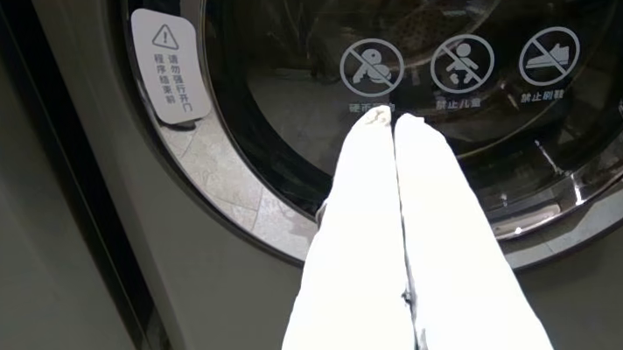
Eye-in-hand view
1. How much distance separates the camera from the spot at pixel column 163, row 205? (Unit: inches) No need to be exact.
From the lens, the spot at pixel column 163, row 205 is about 22 inches away.
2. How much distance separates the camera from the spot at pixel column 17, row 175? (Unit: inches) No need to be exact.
From the lens, the spot at pixel column 17, row 175 is about 22 inches away.
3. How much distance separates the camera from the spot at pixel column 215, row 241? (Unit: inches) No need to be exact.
From the lens, the spot at pixel column 215, row 241 is about 23 inches away.
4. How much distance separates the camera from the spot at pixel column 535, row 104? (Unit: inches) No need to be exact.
From the lens, the spot at pixel column 535, row 104 is about 19 inches away.
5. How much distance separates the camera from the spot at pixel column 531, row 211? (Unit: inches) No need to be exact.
From the lens, the spot at pixel column 531, row 211 is about 22 inches away.
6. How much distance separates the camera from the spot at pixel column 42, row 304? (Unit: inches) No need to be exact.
From the lens, the spot at pixel column 42, row 304 is about 26 inches away.
